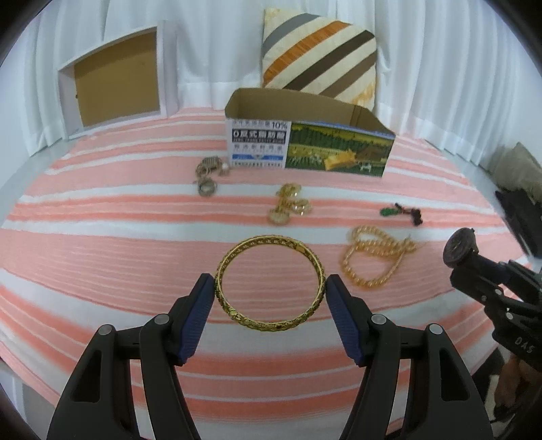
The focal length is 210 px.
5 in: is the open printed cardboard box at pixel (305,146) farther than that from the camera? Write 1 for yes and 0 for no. 1
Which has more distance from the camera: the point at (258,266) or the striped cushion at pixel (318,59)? the striped cushion at pixel (318,59)
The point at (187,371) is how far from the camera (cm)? about 11.4 cm
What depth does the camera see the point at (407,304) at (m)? about 0.162 m
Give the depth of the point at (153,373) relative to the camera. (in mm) about 43 mm
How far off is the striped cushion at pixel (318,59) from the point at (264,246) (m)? about 0.583 m
